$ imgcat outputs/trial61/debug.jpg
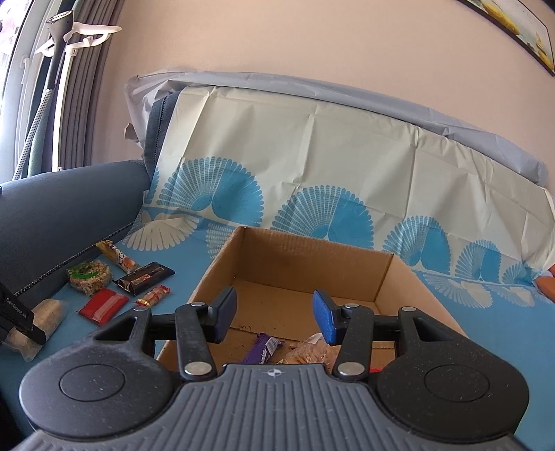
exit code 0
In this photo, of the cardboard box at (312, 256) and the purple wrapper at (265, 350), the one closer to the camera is the purple wrapper.
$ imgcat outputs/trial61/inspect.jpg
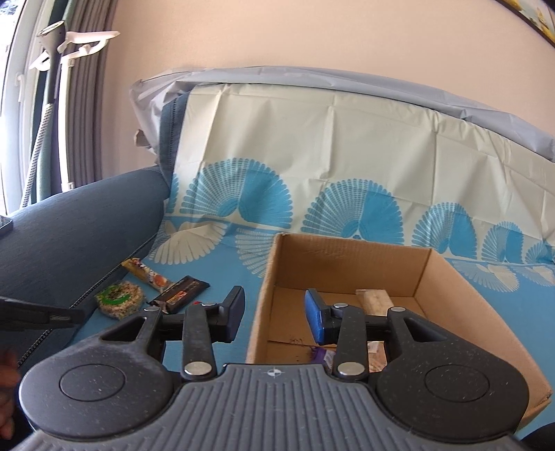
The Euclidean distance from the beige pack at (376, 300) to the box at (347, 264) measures 7.9 cm.
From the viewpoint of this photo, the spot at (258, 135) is 62.2 cm away.
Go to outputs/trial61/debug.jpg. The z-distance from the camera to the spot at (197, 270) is 50.4 cm.
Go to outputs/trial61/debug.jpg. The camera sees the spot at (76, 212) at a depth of 36.8 cm.
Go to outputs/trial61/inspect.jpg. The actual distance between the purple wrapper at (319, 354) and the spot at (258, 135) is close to 52.5 cm.
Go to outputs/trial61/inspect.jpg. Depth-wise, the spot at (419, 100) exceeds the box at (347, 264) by 20.2 cm.
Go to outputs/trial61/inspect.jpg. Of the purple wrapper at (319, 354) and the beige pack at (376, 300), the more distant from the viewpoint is the beige pack.
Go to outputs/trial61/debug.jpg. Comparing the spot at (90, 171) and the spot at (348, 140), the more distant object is the spot at (348, 140).
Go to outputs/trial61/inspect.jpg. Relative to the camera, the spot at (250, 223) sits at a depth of 60.4 cm.
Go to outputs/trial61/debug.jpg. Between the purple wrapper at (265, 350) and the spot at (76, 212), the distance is 39.8 cm.
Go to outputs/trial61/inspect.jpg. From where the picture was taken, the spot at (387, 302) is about 36.5 cm away.
